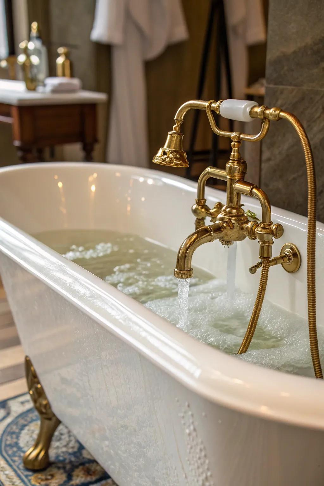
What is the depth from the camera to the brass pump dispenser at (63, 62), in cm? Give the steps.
Edge pixels: (63, 46), (64, 77)
True size across the line of sight ~ 15.8 cm
Size in pixels = sqrt((64 - 63)**2 + (77 - 46)**2) = 31 px
Focal length ~ 540 px
Depth = focal length * true size / size in pixels = 540 * 15.8 / 31 = 275.2 cm
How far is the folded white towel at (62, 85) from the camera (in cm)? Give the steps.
Edge pixels: (44, 84), (81, 84)
True size across the line of sight ~ 18.4 cm
Size in pixels = 81 - 44 = 37 px
Depth = focal length * true size / size in pixels = 540 * 18.4 / 37 = 268.5 cm
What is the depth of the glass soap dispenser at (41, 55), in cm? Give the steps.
Edge pixels: (31, 23), (45, 79)
True size across the line of sight ~ 28.9 cm
Size in pixels = sqrt((45 - 31)**2 + (79 - 23)**2) = 58 px
Depth = focal length * true size / size in pixels = 540 * 28.9 / 58 = 269.1 cm
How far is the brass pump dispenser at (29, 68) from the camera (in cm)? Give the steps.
Edge pixels: (20, 42), (36, 89)
True size across the line of sight ~ 24.9 cm
Size in pixels = sqrt((36 - 20)**2 + (89 - 42)**2) = 50 px
Depth = focal length * true size / size in pixels = 540 * 24.9 / 50 = 268.9 cm
